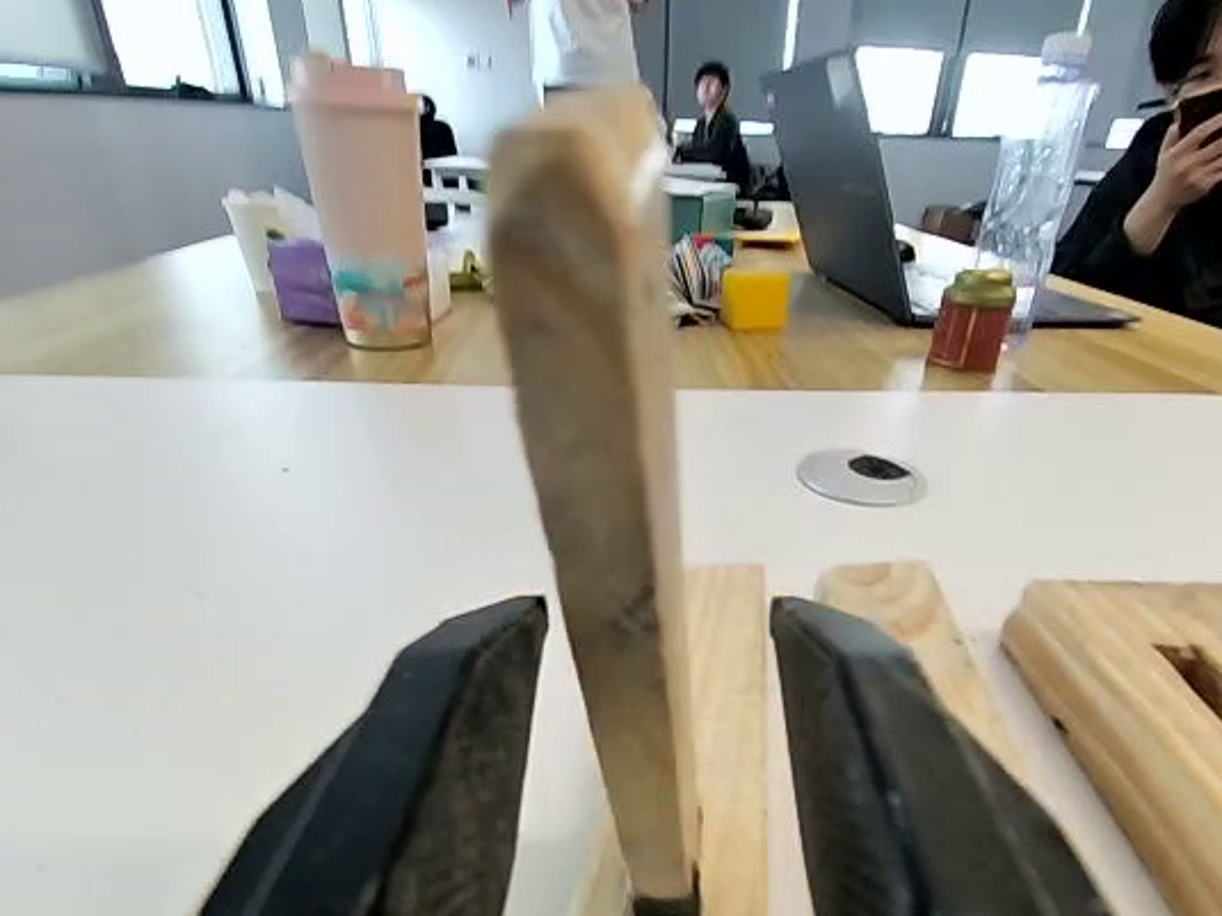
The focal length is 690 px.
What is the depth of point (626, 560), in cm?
7.0
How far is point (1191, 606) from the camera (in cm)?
19.7
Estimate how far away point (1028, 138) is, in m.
0.53
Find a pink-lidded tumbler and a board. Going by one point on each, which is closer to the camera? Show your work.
Pink-lidded tumbler: at (355, 108), depth ≈ 44.7 cm
Board: at (1198, 700), depth ≈ 16.5 cm
Depths: 16.5 < 44.7
Answer: board
